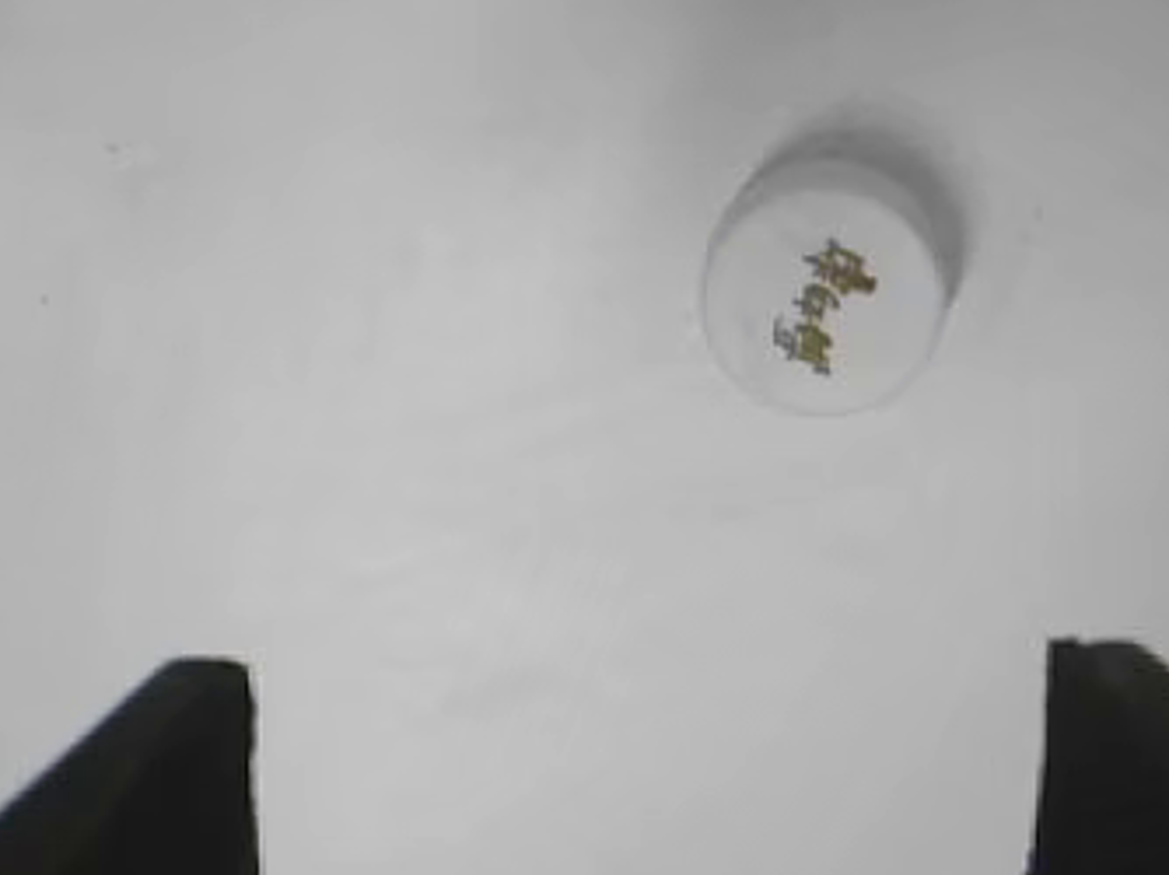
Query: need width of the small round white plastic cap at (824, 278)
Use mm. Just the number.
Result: 25
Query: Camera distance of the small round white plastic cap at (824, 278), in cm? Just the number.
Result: 17.9
